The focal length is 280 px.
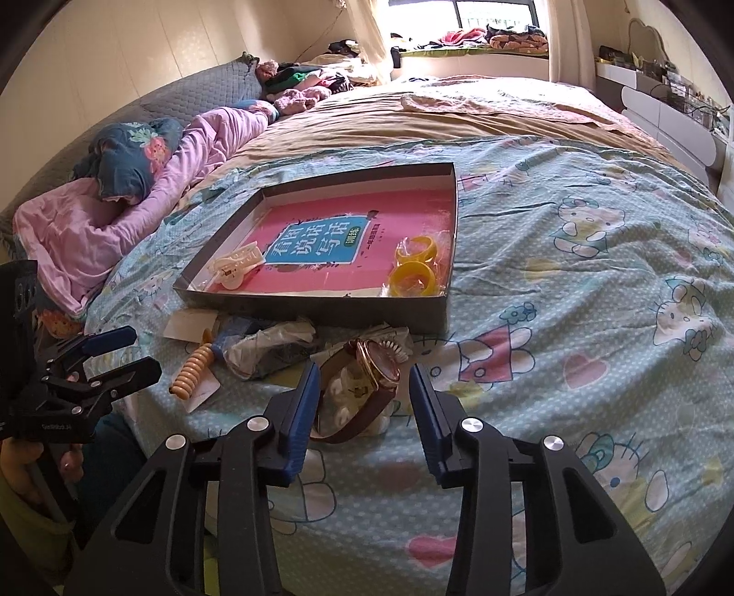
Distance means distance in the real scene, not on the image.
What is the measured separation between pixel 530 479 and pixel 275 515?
0.15m

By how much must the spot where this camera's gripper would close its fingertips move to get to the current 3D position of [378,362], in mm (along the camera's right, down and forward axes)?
(6, -4, 19)

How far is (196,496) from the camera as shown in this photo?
5.3 cm

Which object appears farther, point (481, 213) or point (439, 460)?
point (481, 213)

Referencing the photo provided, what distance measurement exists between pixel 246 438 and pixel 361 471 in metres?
0.10

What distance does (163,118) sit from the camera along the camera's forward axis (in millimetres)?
657

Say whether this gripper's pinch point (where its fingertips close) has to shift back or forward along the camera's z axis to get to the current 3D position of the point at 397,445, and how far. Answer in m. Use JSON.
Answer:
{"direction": "forward", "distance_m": 0.023}

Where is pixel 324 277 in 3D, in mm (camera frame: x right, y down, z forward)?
(-40, -23, 272)

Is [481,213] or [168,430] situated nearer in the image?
[168,430]

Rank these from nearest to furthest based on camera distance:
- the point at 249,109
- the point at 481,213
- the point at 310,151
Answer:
the point at 481,213 → the point at 310,151 → the point at 249,109

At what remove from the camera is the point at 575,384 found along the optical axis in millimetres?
140

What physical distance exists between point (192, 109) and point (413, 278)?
1.90 m

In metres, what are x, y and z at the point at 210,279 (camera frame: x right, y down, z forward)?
(-0.204, -0.029, 0.332)

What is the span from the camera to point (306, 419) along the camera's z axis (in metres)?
0.09

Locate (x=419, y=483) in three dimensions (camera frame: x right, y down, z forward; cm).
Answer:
(3.0, 10.0, 12.8)

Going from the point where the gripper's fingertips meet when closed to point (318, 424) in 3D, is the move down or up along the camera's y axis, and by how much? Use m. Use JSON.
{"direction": "down", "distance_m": 0.045}

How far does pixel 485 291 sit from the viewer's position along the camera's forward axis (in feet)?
0.71

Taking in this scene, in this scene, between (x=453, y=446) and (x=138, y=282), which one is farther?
(x=138, y=282)

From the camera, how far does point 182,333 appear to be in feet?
0.83

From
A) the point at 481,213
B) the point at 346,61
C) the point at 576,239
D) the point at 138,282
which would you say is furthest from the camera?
the point at 346,61

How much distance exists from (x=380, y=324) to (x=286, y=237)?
205 mm

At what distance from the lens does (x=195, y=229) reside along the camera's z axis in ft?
1.60

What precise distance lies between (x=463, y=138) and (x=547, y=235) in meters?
0.32

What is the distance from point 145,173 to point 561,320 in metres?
0.89

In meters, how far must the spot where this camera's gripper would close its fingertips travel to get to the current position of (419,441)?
0.06

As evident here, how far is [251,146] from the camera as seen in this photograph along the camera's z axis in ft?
3.07

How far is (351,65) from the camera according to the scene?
1724 millimetres
